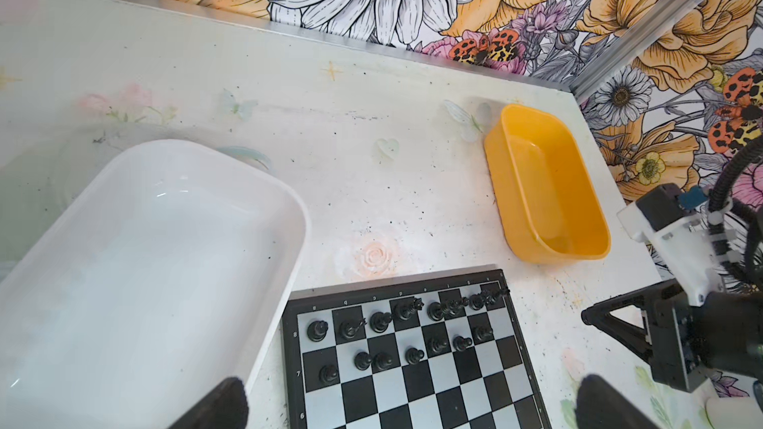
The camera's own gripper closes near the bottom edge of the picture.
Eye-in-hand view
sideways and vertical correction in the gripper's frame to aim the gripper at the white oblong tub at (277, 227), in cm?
Left: 13.9 cm and down: 9.2 cm.
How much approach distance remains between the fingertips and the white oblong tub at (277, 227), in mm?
249 mm.
